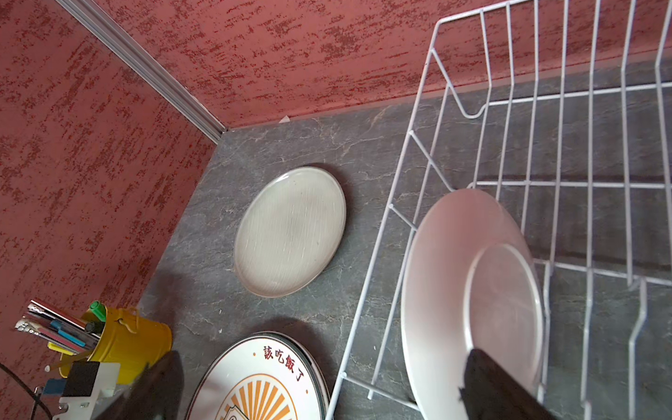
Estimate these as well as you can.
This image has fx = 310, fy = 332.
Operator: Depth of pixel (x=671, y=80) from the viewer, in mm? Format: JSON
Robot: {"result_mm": 340}
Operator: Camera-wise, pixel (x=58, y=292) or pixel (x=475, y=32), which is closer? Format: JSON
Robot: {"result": "pixel (x=475, y=32)"}
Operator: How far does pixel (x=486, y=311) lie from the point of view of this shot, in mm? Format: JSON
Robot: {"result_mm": 226}
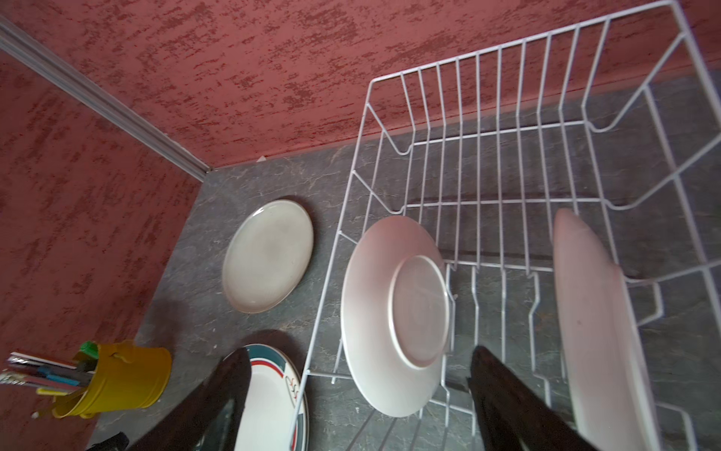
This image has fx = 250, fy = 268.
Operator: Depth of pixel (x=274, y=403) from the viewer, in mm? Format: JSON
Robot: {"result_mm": 359}
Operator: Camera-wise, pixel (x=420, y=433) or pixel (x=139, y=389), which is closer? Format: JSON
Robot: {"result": "pixel (x=420, y=433)"}
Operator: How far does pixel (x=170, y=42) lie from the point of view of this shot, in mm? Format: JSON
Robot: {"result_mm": 420}
